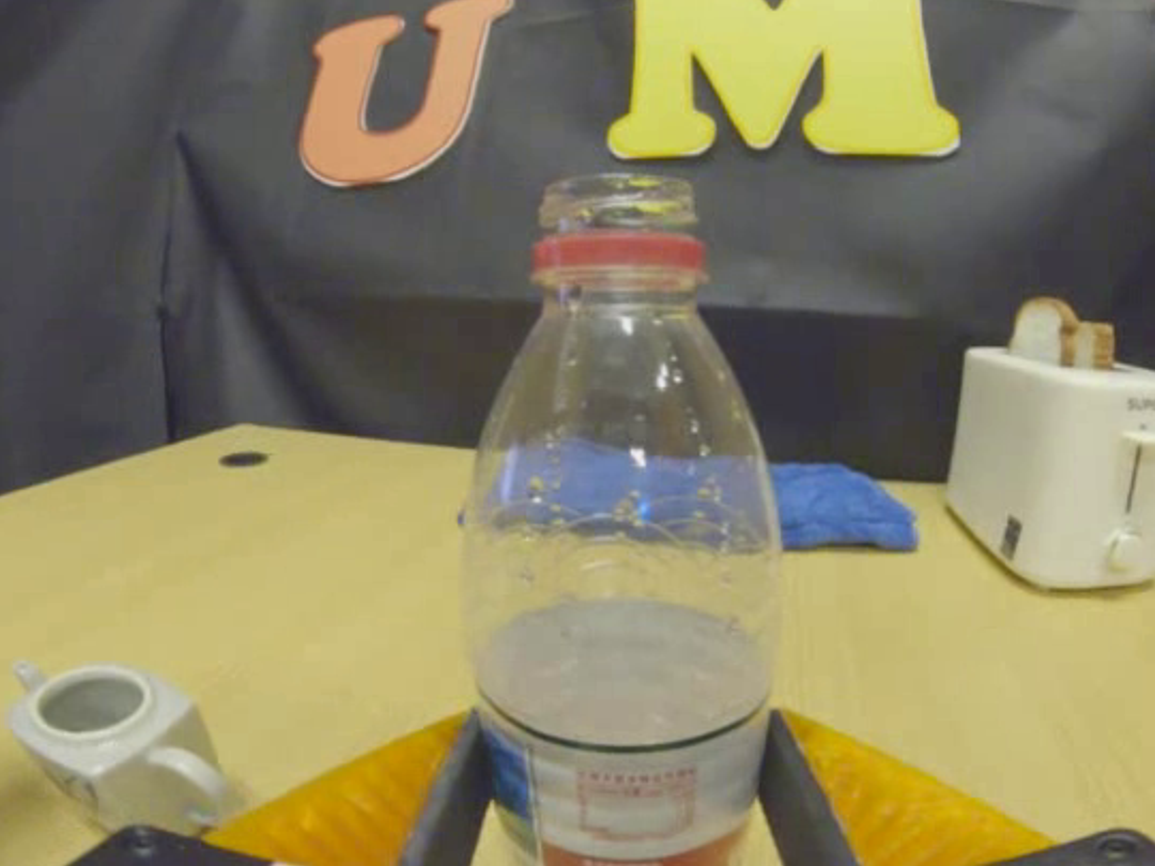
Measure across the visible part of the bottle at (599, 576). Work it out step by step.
Physical size ≈ 5.2 cm
Edge pixels: (465, 573), (777, 581)
Size in pixels = √((777 − 465)² + (581 − 573)²) = 312 px
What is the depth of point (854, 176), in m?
0.528
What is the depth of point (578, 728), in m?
0.101
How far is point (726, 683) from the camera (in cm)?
10.5
